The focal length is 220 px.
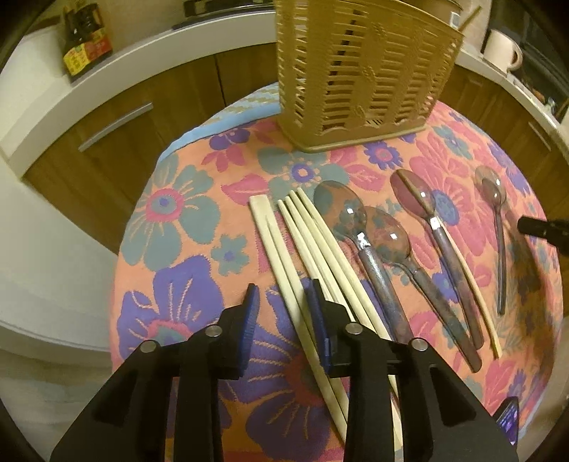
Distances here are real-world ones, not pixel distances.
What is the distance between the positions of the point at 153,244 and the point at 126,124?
0.799ft

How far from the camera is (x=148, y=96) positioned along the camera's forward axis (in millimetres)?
218

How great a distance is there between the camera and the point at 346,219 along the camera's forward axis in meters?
0.15

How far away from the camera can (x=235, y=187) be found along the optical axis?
16.5cm

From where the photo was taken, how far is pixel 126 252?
140mm

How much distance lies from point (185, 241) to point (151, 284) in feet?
0.13

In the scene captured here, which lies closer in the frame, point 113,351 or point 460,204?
point 113,351

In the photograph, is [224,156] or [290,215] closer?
[290,215]

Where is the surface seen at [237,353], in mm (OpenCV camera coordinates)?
(-17, 43, 70)

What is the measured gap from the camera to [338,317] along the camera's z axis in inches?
3.51

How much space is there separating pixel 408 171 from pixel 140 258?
239mm

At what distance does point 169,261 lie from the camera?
0.453 feet

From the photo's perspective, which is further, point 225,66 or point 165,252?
point 225,66

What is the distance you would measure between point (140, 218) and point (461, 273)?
0.27m

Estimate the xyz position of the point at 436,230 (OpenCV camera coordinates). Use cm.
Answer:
(12.2, -0.4, 14.5)

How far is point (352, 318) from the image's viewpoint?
12.2 cm

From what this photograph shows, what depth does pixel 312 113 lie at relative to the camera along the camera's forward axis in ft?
0.49
